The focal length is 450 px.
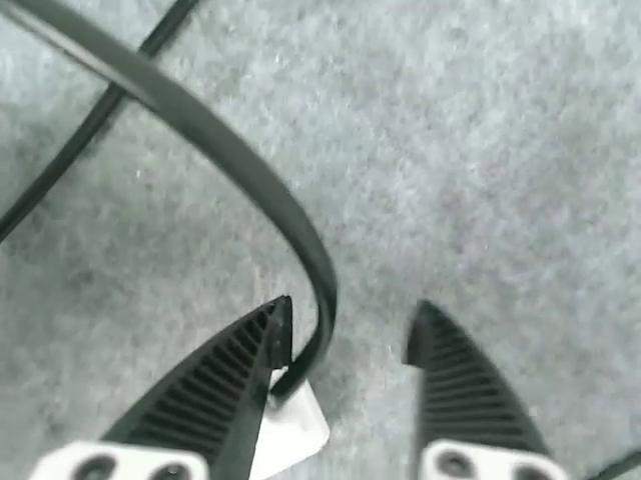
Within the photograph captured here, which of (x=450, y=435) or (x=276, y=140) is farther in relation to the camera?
(x=276, y=140)

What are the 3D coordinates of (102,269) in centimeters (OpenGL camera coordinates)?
(-7.9, -1.3, -17.0)

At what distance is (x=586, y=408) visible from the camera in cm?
19.3

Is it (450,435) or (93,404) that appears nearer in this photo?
(450,435)

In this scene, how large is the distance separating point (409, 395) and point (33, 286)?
15.0cm

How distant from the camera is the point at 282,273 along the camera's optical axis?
0.574 ft

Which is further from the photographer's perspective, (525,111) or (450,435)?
(525,111)

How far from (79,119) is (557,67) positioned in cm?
17.9

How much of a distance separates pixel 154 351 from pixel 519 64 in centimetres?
17.7

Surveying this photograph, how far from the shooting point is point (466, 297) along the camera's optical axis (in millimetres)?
182

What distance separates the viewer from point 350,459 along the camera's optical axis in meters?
0.19

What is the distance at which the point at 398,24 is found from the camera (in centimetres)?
16.7

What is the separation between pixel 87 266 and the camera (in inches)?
6.65

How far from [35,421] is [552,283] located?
20.9cm

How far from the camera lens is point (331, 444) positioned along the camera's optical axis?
0.18m

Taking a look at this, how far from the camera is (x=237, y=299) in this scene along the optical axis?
0.17 metres

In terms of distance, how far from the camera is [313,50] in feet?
0.54

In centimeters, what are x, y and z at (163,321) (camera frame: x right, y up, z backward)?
(-5.8, -3.3, -17.4)

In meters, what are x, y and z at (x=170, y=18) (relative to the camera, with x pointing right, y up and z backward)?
(-0.051, 0.076, -0.160)

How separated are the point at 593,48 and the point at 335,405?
0.564 ft
